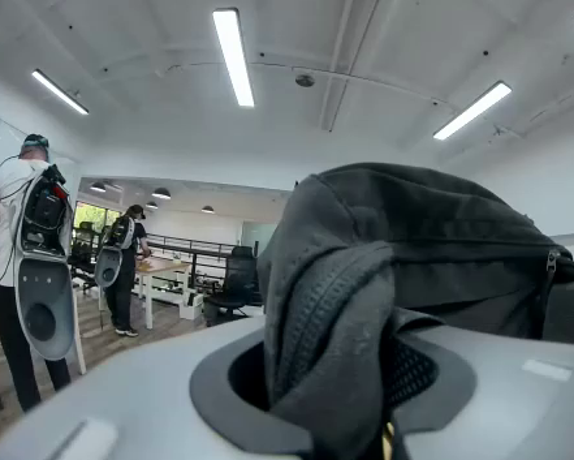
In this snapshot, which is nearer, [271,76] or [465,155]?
[271,76]

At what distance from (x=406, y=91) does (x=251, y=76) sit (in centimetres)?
231.5

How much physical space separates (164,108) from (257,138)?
2190 mm

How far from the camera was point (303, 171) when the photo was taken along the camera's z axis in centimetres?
342.1

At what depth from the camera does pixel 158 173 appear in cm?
347.1

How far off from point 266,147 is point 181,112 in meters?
1.97

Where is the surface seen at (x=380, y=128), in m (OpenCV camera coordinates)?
(1.734, -1.969, 3.171)

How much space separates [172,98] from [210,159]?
161.4cm

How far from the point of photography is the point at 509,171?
193.0 cm

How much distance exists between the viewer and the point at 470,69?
1333 millimetres

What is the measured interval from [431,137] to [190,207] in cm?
675.5

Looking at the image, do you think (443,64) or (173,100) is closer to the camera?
(443,64)

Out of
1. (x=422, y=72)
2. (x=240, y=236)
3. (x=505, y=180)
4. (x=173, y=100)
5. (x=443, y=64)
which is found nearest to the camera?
(x=443, y=64)

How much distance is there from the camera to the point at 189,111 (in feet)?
11.45

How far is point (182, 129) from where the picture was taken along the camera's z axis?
349.1 cm

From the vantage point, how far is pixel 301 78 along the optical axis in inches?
64.61

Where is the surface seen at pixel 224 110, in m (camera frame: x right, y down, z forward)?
(-1.306, -2.292, 3.485)

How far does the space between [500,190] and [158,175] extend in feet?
20.79

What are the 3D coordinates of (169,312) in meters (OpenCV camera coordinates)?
(-1.896, 1.297, 2.940)

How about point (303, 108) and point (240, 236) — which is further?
point (240, 236)

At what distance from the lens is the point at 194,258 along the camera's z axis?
338.6 centimetres

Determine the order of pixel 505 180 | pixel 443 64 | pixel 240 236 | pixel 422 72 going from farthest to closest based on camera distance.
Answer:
pixel 240 236, pixel 505 180, pixel 422 72, pixel 443 64

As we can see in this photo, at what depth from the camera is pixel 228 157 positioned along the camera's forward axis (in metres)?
3.46
